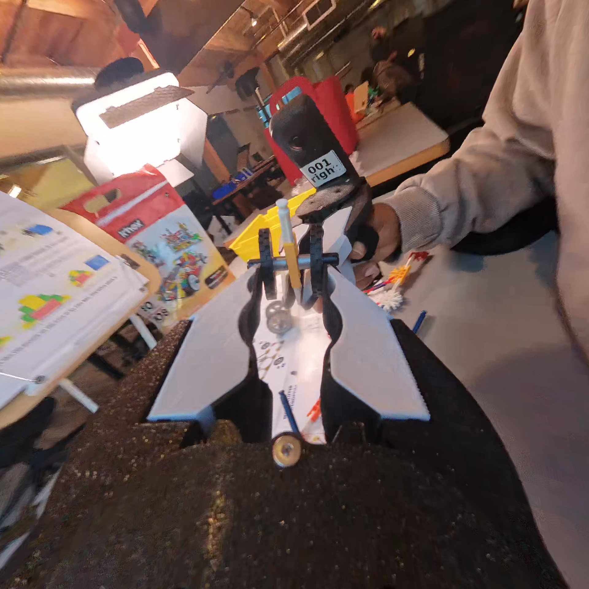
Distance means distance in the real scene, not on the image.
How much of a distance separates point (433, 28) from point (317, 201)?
1345 millimetres

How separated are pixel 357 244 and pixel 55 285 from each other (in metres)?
0.470

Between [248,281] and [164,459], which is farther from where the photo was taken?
[248,281]

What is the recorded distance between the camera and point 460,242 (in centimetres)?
35.5

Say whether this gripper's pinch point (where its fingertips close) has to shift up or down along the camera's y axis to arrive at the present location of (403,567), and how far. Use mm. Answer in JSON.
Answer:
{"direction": "down", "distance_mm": 57}

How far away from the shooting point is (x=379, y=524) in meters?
0.042

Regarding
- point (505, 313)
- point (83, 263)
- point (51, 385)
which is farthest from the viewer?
point (83, 263)

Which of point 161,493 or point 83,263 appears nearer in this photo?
point 161,493

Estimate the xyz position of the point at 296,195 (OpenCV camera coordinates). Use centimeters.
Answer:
(0.5, -29.0, 72.5)

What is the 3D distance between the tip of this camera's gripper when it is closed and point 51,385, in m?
0.397

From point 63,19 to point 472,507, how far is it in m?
5.328

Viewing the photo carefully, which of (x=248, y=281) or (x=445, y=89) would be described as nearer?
(x=248, y=281)

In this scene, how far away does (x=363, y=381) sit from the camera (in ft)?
0.235

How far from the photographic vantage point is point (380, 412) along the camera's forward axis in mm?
63

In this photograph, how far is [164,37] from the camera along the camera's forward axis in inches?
126.91

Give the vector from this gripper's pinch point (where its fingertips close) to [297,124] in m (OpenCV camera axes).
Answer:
(0.003, -0.133, 0.061)

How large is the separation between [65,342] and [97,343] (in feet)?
0.122

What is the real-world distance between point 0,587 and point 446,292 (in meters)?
0.643

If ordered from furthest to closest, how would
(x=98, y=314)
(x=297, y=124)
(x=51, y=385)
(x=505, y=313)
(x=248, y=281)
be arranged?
(x=98, y=314) > (x=51, y=385) > (x=505, y=313) > (x=297, y=124) > (x=248, y=281)

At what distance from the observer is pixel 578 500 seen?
146 millimetres

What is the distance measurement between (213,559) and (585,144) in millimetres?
306

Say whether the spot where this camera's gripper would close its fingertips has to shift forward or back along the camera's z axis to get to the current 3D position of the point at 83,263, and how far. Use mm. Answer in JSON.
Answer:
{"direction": "forward", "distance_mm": 280}

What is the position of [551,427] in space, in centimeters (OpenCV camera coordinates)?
(18.1, 9.4, 17.4)

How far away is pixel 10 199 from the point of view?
0.428 metres

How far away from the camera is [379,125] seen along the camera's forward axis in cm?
125.6

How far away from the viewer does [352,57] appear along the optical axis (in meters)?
4.848

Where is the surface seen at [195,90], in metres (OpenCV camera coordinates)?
(-1.870, -3.876, 4.684)
